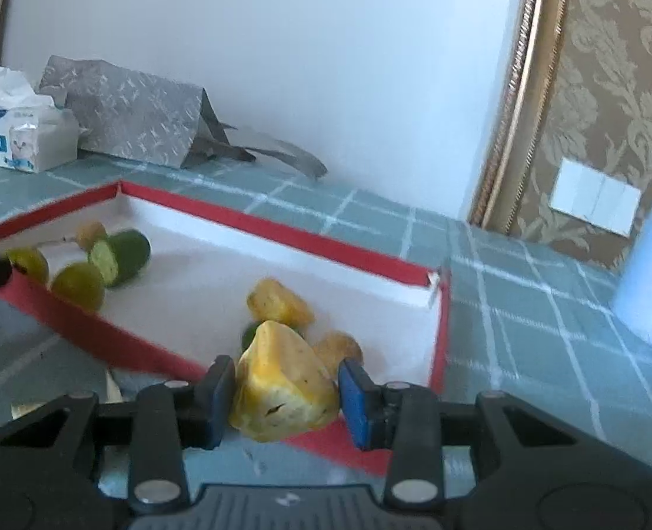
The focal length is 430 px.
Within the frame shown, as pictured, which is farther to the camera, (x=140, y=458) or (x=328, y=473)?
(x=328, y=473)

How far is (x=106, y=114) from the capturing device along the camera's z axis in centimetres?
54.0

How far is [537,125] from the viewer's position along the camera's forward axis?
2.073 feet

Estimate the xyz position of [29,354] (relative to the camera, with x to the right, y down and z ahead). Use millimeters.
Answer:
(-168, 52, 206)

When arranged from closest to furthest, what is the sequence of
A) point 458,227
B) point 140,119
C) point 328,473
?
1. point 328,473
2. point 140,119
3. point 458,227

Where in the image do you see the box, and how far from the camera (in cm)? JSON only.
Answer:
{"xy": [299, 239], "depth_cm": 36.8}

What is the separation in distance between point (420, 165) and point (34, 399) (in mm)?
743

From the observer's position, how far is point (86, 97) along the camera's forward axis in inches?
20.94

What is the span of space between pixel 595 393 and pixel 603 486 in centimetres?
31.5

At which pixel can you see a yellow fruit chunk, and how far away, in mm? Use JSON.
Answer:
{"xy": [285, 392], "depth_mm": 120}

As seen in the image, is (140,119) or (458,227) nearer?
(140,119)

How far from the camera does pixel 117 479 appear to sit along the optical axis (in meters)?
0.145

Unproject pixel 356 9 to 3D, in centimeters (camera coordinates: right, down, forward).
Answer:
(6.5, -47.2, 71.6)

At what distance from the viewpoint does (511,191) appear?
0.679m

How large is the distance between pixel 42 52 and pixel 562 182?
1214mm

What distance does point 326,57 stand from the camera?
2.494ft

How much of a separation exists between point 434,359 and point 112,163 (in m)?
0.505

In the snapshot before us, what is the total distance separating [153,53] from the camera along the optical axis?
81.6 cm

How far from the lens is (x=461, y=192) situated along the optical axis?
799mm
